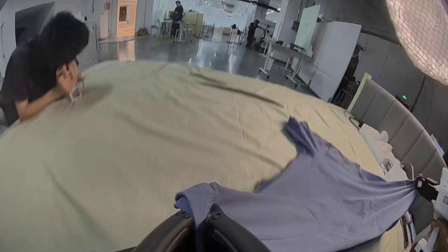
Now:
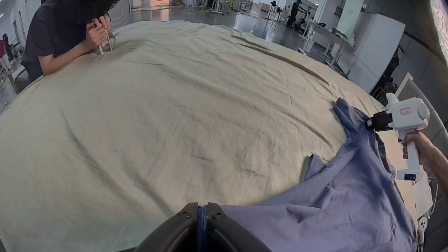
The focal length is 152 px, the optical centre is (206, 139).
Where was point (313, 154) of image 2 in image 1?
[263, 180]
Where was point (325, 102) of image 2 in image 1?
[277, 126]
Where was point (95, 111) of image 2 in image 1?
[76, 164]
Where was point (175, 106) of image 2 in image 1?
[142, 156]
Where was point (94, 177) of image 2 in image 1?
[85, 222]
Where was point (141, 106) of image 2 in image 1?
[114, 158]
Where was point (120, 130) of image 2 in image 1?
[99, 182]
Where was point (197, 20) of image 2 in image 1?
[161, 51]
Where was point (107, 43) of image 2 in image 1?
[77, 89]
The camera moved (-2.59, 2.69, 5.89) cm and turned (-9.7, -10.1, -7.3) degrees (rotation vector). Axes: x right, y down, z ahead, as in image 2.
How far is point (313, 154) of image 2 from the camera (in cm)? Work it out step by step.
Same point in image 1: (263, 180)
Lens distortion: too large to triangulate
Estimated depth ≈ 22.1 cm
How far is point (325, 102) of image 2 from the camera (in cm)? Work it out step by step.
Same point in image 1: (277, 126)
Lens distortion: too large to triangulate
Estimated depth ≈ 35.0 cm
